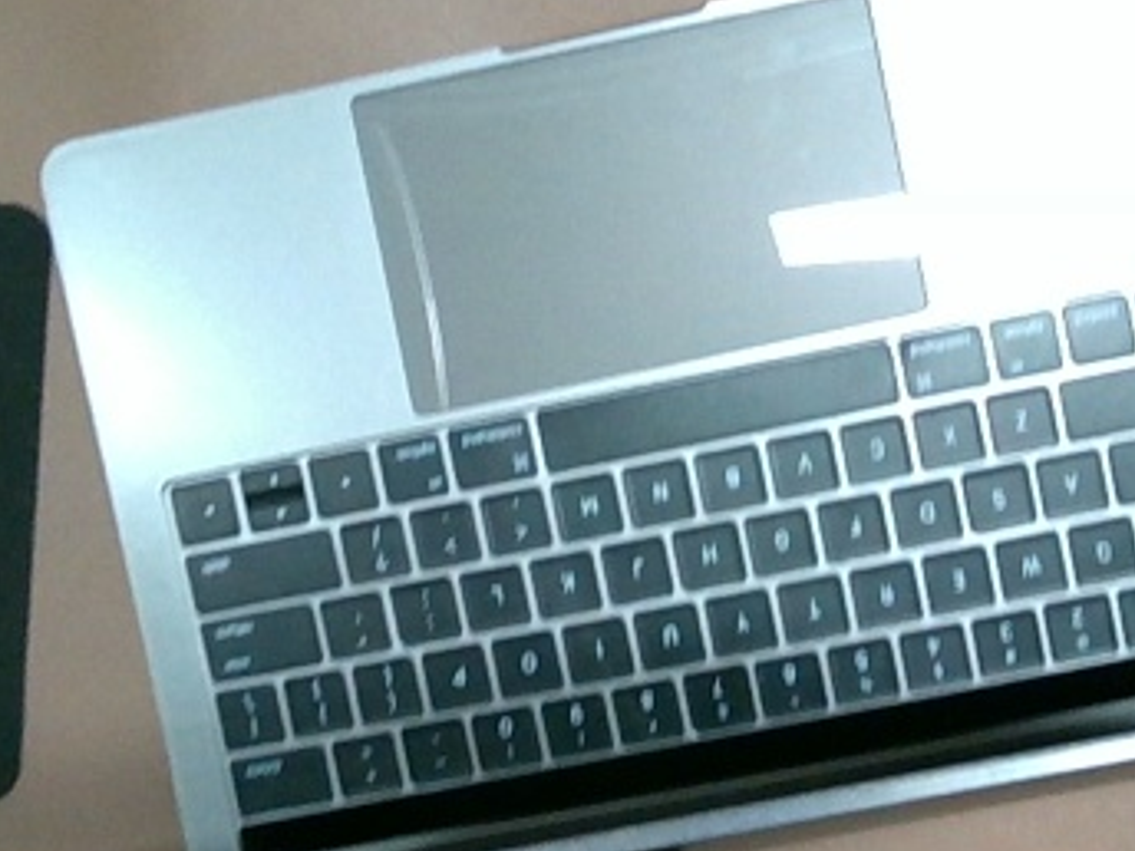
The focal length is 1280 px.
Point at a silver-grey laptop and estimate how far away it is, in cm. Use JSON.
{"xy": [724, 417], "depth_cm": 32.9}
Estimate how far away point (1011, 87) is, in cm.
32.5
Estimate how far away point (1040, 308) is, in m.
0.326
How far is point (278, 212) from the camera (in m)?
0.332
